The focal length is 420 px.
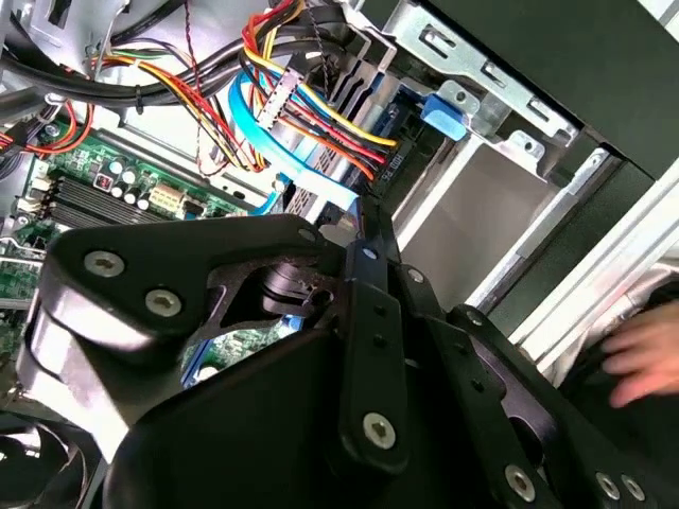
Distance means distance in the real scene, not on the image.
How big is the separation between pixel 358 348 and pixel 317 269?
1.47 inches

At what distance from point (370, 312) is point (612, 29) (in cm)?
12.3

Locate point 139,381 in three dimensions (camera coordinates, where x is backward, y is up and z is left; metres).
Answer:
(-0.070, -0.022, 0.033)

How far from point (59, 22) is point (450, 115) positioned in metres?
0.20

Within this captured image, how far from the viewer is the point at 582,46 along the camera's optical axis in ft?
0.44

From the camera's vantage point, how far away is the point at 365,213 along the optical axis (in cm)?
14.6

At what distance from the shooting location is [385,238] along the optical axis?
0.452 feet

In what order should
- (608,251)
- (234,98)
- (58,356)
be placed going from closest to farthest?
(58,356) → (234,98) → (608,251)

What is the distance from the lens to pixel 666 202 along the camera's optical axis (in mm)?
378

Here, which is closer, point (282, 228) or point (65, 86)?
point (282, 228)

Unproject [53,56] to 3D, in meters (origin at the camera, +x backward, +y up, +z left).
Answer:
(-0.215, 0.101, 0.147)

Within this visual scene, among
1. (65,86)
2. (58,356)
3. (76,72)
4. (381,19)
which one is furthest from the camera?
(76,72)

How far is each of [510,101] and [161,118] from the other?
0.765 feet

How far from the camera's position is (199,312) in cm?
7.4

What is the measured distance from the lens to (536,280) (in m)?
0.18

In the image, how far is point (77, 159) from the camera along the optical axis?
28.2 cm

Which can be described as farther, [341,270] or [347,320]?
[341,270]

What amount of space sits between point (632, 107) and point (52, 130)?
12.42 inches

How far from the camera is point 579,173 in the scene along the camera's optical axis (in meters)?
0.16

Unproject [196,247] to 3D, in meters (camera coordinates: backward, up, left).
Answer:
(-0.088, 0.001, 0.030)

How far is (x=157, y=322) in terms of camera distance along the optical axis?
0.224ft

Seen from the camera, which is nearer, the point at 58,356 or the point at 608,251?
the point at 58,356
